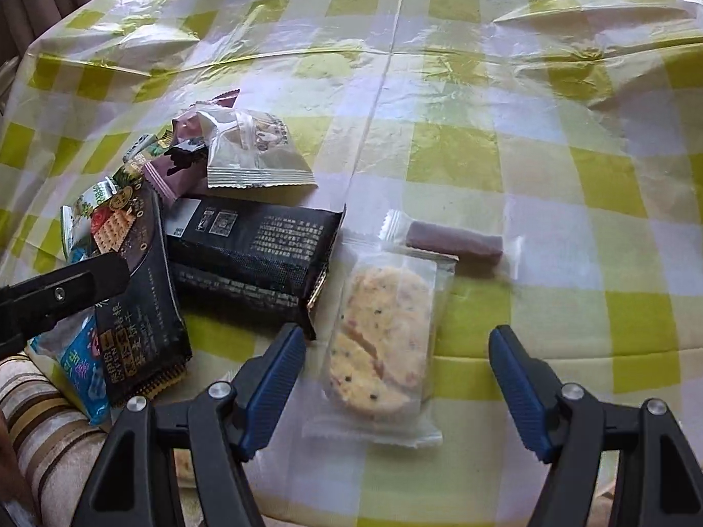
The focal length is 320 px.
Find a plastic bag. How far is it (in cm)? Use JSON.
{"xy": [494, 254], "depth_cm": 14.0}
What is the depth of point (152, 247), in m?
0.12
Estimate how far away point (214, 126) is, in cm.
14.8
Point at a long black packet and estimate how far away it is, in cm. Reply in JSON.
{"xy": [261, 256], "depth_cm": 13.2}
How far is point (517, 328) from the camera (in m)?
0.13
